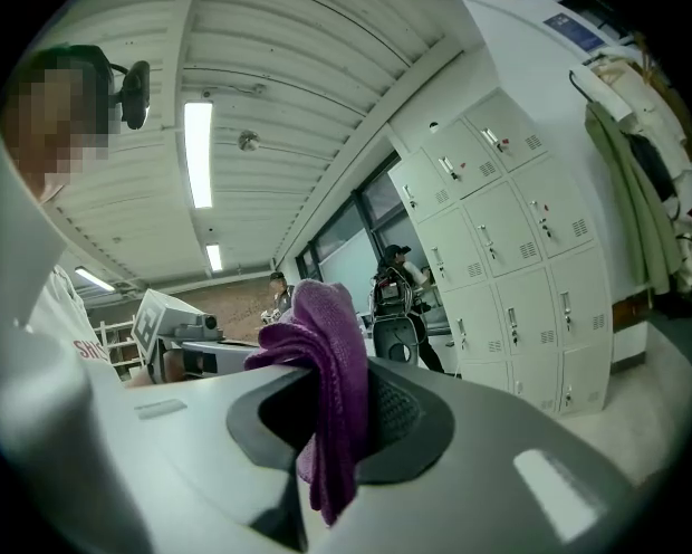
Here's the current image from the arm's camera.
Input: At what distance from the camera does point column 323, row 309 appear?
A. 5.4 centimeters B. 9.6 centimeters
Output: B. 9.6 centimeters
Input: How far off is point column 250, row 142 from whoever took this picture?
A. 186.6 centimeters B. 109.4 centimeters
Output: B. 109.4 centimeters
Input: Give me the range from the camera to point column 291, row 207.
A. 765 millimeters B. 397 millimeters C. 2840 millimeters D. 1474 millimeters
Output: C. 2840 millimeters
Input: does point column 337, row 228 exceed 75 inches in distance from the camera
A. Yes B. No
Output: A. Yes
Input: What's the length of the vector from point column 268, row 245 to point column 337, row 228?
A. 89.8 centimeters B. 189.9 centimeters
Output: B. 189.9 centimeters
